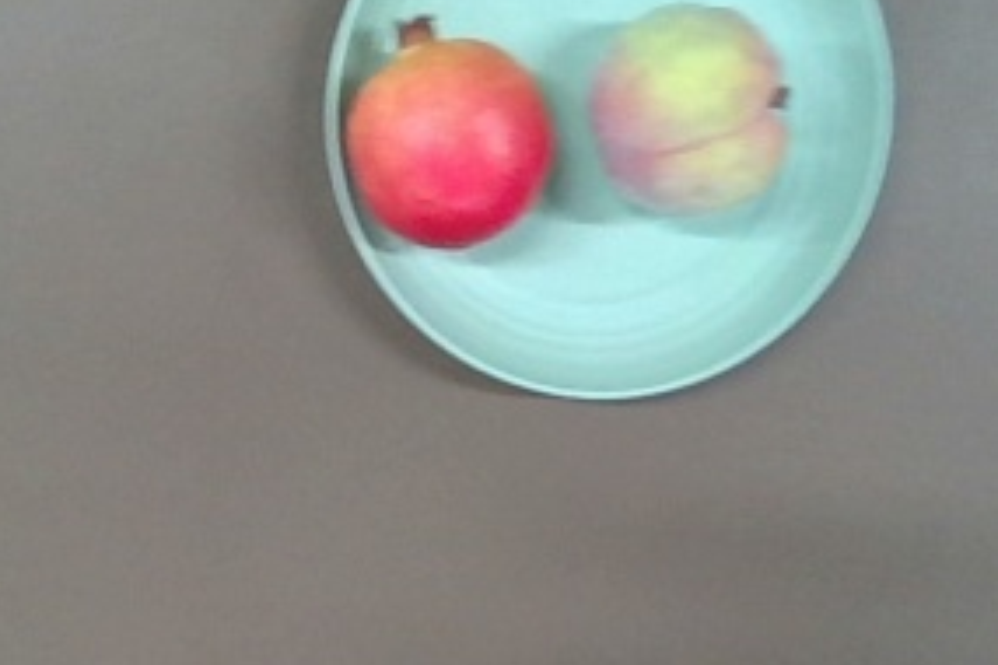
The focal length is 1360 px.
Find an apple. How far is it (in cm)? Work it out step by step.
Location: (446, 145)
Edges: (383, 223), (517, 61)
Apparent size = √((517 − 383)² + (223 − 61)²) = 210 px
Real size ≈ 7.8 cm
Distance = focal length × real size ÷ apparent size = 1360 × 7.8 ÷ 210 = 50.5 cm
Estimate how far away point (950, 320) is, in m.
0.586
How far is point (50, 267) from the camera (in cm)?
56.5
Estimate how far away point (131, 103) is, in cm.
55.3
